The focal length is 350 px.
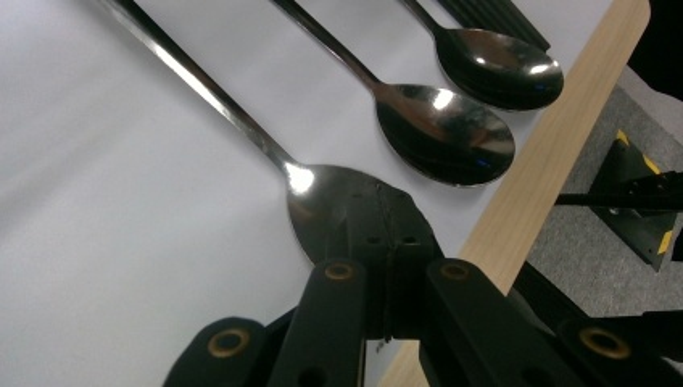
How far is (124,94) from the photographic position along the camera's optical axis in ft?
0.346

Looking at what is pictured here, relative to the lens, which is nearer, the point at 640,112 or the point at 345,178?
the point at 345,178

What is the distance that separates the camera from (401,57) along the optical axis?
0.459 ft

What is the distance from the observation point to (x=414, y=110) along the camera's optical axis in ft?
0.421

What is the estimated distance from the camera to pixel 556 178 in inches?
7.01

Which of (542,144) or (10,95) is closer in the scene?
(10,95)

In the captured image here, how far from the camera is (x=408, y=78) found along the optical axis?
0.139 meters

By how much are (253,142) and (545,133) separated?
0.494 ft

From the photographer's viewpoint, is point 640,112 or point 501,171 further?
point 640,112

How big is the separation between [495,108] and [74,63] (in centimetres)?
14.3

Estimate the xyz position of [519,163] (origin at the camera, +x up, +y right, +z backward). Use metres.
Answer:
(0.015, 0.087, -0.170)

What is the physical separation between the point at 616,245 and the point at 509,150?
1.390 m

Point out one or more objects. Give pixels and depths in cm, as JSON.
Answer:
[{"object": "outer spoon", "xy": [498, 73], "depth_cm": 13.6}]

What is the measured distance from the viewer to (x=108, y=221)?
9.7 cm

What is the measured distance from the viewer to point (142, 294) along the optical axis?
9.6cm

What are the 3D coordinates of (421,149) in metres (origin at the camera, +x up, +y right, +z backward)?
(0.016, 0.028, -0.123)

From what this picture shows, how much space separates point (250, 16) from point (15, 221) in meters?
0.094

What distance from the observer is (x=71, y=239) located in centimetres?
9.4
